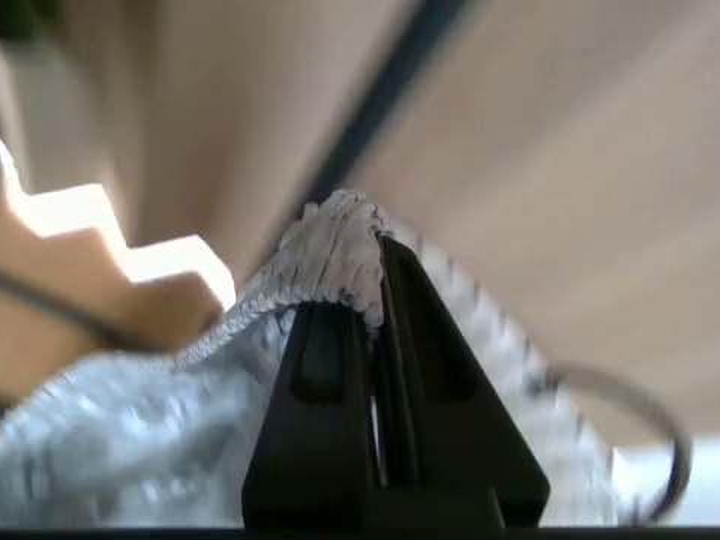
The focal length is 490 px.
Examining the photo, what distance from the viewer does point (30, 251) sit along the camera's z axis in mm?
654

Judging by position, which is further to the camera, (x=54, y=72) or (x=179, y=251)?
(x=179, y=251)

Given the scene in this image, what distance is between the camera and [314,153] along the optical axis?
1.966ft

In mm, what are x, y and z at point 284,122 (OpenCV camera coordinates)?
(-89, -173, 564)

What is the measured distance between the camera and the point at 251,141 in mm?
594

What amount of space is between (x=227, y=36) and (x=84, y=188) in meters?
0.384

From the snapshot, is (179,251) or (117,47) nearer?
(117,47)

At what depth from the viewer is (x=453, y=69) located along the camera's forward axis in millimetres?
482

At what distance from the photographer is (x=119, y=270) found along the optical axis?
70.9 cm

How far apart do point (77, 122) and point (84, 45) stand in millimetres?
129

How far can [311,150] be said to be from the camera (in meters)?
0.597

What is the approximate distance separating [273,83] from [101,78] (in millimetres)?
205

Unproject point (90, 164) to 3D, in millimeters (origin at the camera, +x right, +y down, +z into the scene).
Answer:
(-382, -150, 661)

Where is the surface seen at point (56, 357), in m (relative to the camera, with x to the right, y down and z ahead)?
(-0.412, 0.119, 0.628)

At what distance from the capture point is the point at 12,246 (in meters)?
0.645

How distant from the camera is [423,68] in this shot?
485 mm

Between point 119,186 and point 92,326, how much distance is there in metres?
0.207

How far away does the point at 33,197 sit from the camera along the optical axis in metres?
0.683

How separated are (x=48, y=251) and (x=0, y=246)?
0.195 feet

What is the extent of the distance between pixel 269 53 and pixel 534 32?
0.832 feet
